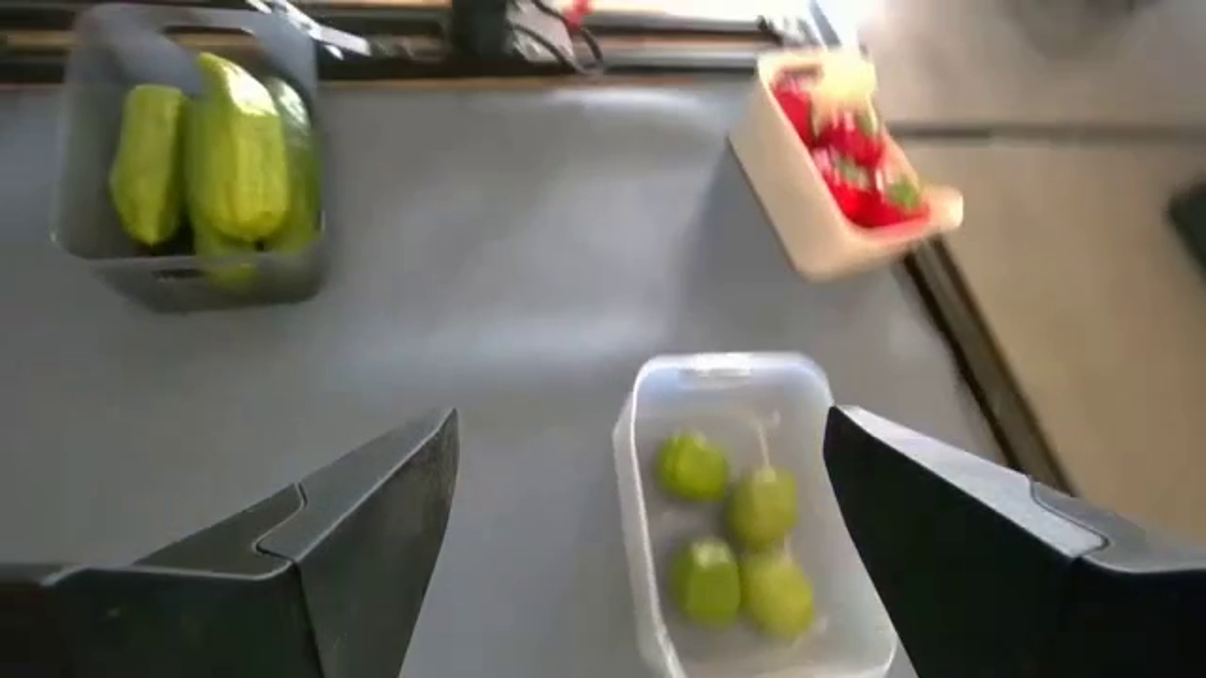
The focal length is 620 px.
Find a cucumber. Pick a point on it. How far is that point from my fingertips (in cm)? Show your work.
Where the fingertips would meet: at (661, 443), depth ≈ 10.9 cm
Cucumber: at (144, 172), depth ≈ 39.2 cm
Ahead = object depth − fingertip depth = 39.2 − 10.9 = 28.3 cm
Right of the fingertips ≈ -30.5 cm
Down from the fingertips ≈ -12.6 cm
Distance = √(ahead² + right² + down²) = √(28.3² + (-30.5)² + (-12.6)²) = 43.5 cm
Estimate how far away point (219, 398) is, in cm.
39.5
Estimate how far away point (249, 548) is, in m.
0.06
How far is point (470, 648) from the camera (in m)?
0.37
